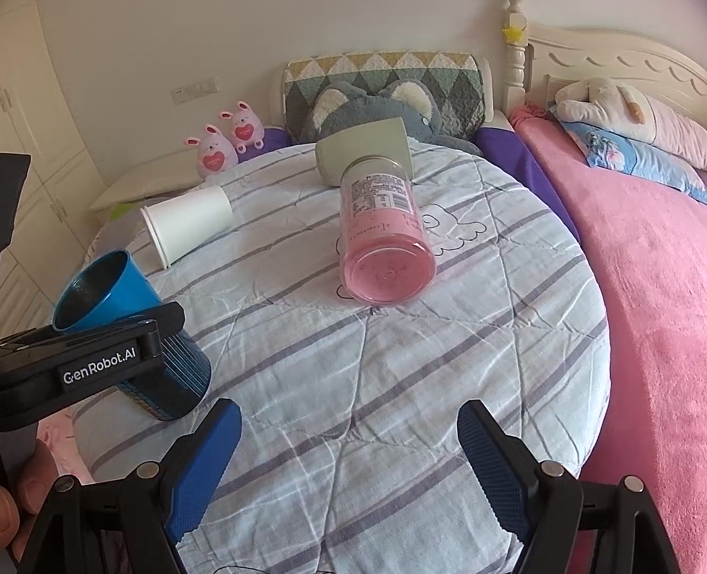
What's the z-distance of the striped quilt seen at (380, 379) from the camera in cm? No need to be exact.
roughly 20 centimetres
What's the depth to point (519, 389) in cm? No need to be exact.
roughly 18 centimetres
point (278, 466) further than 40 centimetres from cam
nope
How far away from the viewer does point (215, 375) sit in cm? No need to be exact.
roughly 22 centimetres
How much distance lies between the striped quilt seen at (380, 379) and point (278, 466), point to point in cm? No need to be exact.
roughly 8 centimetres
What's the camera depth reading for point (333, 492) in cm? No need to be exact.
roughly 15 centimetres
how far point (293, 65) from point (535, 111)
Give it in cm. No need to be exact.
roughly 89 centimetres
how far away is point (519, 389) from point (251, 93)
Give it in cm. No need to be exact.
roughly 144 centimetres
